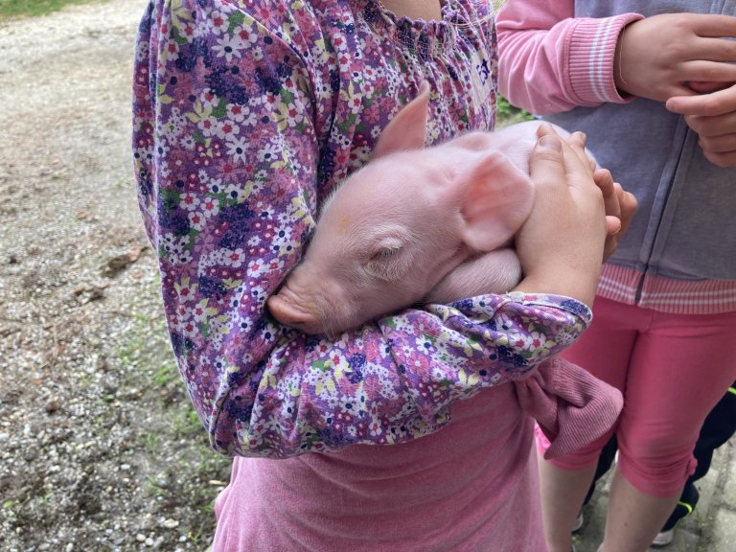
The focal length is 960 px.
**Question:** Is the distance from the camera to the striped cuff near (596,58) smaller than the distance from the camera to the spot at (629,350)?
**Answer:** Yep

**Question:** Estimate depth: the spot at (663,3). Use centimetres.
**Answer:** 82.9 centimetres

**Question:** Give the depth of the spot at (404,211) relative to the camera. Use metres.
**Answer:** 0.642 metres

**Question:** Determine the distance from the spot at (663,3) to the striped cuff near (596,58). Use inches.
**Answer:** 3.2 inches

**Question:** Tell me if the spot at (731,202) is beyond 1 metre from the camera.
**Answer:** Nope

